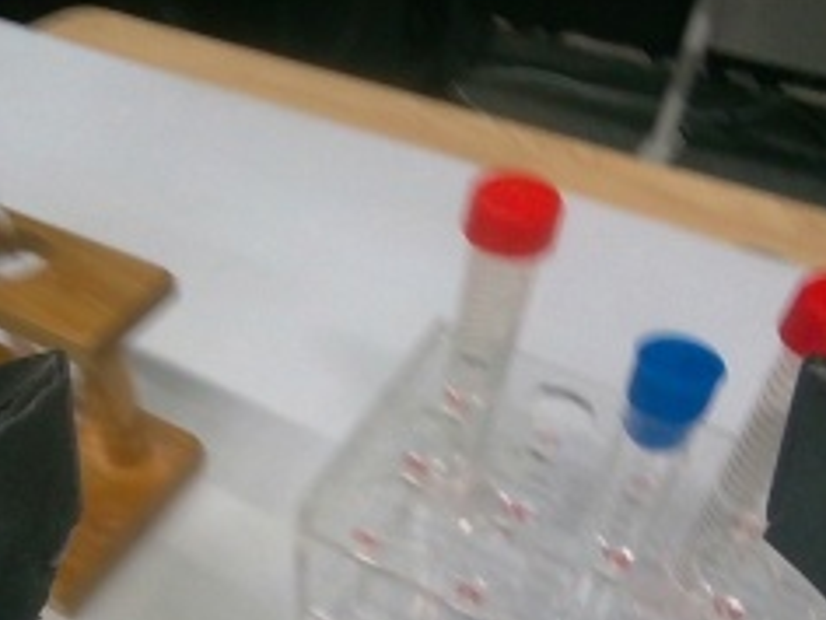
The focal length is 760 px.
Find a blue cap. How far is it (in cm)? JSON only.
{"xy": [677, 369], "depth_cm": 14.2}
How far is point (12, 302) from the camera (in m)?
0.20
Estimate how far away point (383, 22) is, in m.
1.53
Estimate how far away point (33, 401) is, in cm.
7.6
